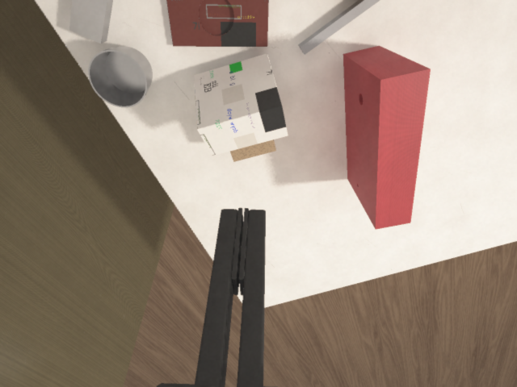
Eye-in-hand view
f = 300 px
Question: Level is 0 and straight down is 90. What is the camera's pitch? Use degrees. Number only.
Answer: 54

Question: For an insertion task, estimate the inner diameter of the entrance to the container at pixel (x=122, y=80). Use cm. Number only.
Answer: 6

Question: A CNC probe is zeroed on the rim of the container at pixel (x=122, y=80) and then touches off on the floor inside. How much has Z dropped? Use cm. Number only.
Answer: 4

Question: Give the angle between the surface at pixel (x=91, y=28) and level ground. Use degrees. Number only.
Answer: 0

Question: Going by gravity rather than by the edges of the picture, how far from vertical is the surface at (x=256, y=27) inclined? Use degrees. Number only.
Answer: 90

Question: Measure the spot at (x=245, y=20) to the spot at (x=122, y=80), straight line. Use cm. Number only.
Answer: 18

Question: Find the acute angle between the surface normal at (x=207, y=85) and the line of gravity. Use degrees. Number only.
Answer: 66

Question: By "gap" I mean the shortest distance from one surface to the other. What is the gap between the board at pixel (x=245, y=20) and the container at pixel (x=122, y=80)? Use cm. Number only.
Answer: 4

